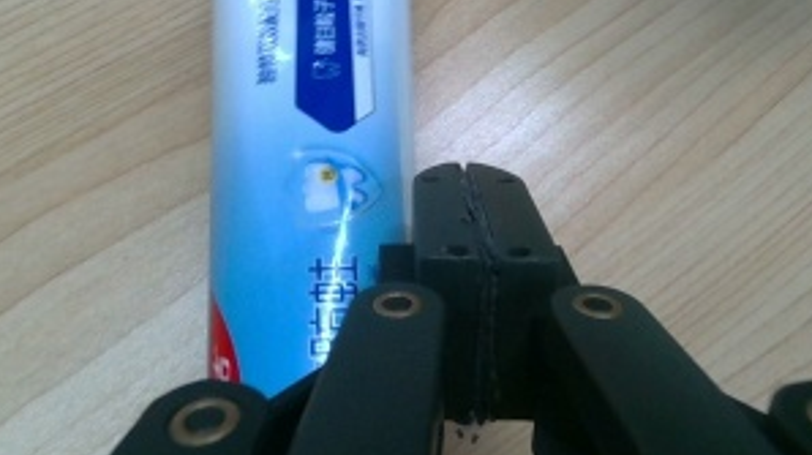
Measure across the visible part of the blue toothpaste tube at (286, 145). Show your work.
Real size ≈ 3.9 cm
Edges: (213, 145), (410, 145)
Apparent size = 410 − 213 = 197 px
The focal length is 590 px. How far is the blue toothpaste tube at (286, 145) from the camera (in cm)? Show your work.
Depth = focal length × real size / apparent size = 590 × 3.9 / 197 = 11.7 cm
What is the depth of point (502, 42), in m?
0.154
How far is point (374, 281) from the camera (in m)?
0.092
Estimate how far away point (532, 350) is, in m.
0.084
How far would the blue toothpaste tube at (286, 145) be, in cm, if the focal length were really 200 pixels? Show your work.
Depth = focal length × real size / apparent size = 200 × 3.9 / 197 = 4.0 cm
